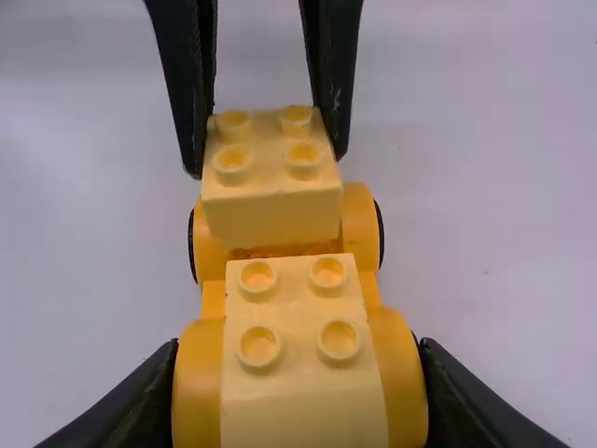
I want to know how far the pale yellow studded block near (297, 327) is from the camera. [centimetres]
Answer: Roughly 7.8 centimetres
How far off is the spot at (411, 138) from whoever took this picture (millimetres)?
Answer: Roughly 182 millimetres
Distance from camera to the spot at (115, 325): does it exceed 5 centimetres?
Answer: Yes
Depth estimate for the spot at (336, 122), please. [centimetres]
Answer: Roughly 9.2 centimetres
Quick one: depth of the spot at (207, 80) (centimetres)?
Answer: Roughly 9.3 centimetres
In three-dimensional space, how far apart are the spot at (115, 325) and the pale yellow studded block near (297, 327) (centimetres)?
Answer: Roughly 7.3 centimetres
